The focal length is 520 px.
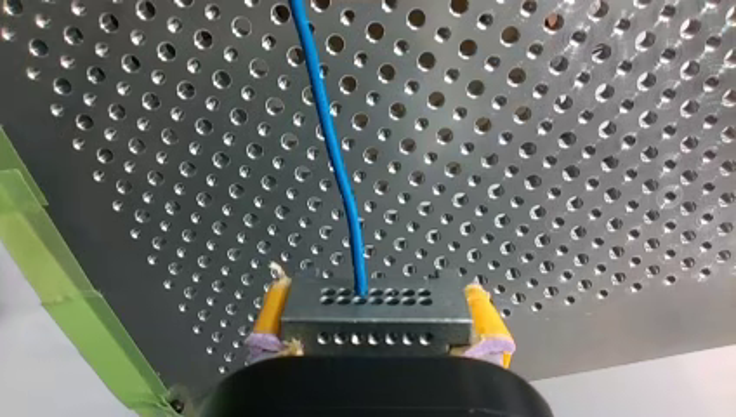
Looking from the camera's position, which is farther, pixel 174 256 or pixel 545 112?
pixel 174 256

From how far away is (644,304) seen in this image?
0.332 meters

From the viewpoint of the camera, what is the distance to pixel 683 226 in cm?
30.1

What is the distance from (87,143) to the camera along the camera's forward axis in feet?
0.926

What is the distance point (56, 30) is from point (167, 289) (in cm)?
16.1

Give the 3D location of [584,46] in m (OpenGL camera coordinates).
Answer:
(0.102, 0.084, -0.249)

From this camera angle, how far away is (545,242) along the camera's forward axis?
310mm

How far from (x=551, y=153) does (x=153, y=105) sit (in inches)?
8.31

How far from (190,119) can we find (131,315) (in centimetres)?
15.2

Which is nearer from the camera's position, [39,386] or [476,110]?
[476,110]

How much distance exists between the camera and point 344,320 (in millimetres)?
109

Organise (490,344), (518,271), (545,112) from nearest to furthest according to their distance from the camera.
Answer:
(490,344) < (545,112) < (518,271)

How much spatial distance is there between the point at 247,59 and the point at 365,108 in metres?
0.062

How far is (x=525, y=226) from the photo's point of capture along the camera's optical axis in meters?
0.306

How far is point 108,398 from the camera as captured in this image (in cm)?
40.1

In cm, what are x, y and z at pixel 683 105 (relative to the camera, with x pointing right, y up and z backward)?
(15.7, 5.9, -26.3)

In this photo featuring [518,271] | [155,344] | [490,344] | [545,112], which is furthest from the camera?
[155,344]

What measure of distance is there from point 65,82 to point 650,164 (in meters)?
0.307

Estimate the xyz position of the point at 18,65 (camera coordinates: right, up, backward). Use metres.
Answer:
(-0.176, 0.079, -0.261)

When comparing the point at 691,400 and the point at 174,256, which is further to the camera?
the point at 691,400

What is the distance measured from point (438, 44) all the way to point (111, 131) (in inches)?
7.00

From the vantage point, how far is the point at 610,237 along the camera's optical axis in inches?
12.02

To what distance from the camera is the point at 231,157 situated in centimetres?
28.4
